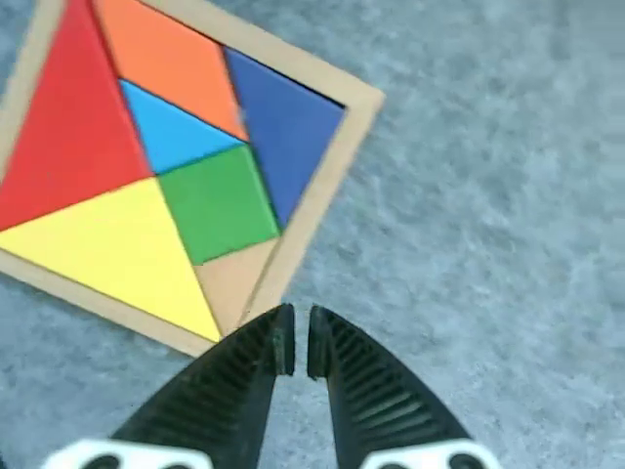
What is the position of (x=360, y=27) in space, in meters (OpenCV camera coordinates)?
(0.013, -0.075, 0.159)

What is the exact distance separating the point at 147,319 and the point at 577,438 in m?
0.185

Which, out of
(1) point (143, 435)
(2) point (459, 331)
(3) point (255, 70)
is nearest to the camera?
(1) point (143, 435)

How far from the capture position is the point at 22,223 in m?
0.162

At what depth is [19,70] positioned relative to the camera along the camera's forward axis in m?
0.152

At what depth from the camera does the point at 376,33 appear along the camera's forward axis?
16.0cm

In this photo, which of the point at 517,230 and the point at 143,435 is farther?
the point at 517,230

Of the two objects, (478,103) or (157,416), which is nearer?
(157,416)

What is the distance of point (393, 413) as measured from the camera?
0.086 metres

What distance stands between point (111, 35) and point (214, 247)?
0.265 ft

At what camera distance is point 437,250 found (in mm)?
174

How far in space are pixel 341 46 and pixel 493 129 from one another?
6.4 cm

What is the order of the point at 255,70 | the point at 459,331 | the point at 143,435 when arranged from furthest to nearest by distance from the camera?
1. the point at 459,331
2. the point at 255,70
3. the point at 143,435

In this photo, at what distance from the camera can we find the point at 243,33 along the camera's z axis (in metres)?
0.154

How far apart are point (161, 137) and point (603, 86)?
16.2 centimetres

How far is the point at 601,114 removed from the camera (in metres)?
0.165

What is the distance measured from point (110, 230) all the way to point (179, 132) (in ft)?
0.147

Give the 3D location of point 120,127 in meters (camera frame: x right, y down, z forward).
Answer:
(-0.072, -0.038, 0.156)

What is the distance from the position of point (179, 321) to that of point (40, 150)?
7.9 cm

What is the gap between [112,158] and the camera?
158mm

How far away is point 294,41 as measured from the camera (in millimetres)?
160

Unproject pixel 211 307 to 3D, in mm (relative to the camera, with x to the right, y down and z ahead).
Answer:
(-44, 28, 170)

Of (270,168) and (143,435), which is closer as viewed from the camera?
(143,435)
